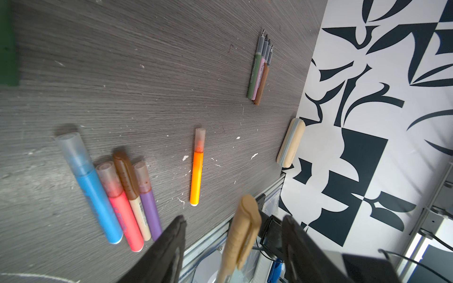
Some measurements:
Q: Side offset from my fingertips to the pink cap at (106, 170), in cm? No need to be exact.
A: 13 centimeters left
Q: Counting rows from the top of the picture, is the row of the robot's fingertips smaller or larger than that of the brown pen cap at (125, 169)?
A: larger
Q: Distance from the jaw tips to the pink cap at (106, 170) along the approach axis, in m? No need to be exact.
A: ~0.07 meters
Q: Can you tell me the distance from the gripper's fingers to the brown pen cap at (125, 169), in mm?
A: ~140 millimeters
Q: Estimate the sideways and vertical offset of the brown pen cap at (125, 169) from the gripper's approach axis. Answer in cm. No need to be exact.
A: 11 centimeters left; 2 centimeters down
